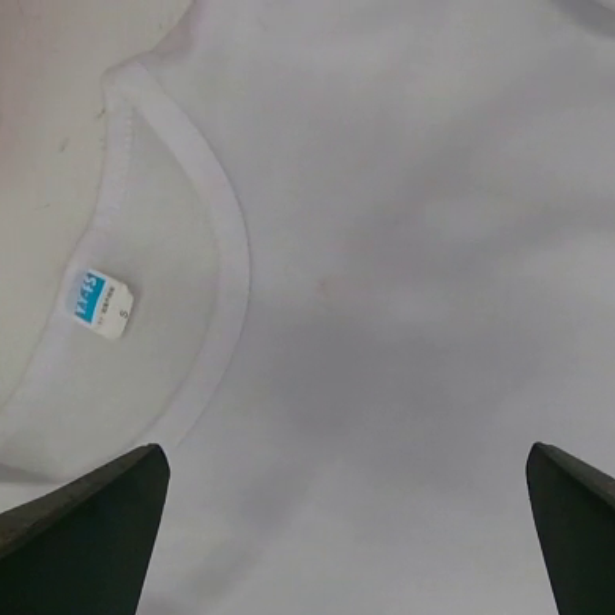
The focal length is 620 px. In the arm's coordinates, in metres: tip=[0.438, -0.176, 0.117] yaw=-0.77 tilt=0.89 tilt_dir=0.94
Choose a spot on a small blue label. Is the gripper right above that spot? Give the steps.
Small blue label: pixel (93, 283)
Spot straight below the gripper: (394, 428)
Error right in the picture ≈ -0.136 m
Error up in the picture ≈ 0.064 m
Picture right, in the arm's axes = (cos(yaw), sin(yaw)) = (cos(-0.77), sin(-0.77)) = (0.718, -0.696)
Picture up, in the arm's axes = (-sin(yaw), cos(yaw)) = (0.696, 0.718)
Move = error right × picture right + error up × picture up = -0.136 × (0.718, -0.696) + 0.064 × (0.696, 0.718) = (-0.053, 0.141) m
Target = tip + move = (0.438, -0.176) + (-0.053, 0.141) = (0.385, -0.035) m
Length of the move = √((-0.053)² + 0.141²) = 0.151 m
Lined up (within 0.02 m)? 0.151 ≥ 0.02, so no
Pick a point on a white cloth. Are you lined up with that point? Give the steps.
White cloth: pixel (511, 224)
Spot straight below the gripper: (394, 428)
Error right in the picture ≈ 0.047 m
Error up in the picture ≈ 0.081 m
Picture right, in the arm's axes = (cos(yaw), sin(yaw)) = (cos(-0.77), sin(-0.77)) = (0.718, -0.696)
Picture up, in the arm's axes = (-sin(yaw), cos(yaw)) = (0.696, 0.718)
Move = error right × picture right + error up × picture up = 0.047 × (0.718, -0.696) + 0.081 × (0.696, 0.718) = (0.090, 0.025) m
Target = tip + move = (0.438, -0.176) + (0.090, 0.025) = (0.528, -0.151) m
Length of the move = √(0.090² + 0.025²) = 0.093 m
Lined up (within 0.02 m)? 0.093 ≥ 0.02, so no
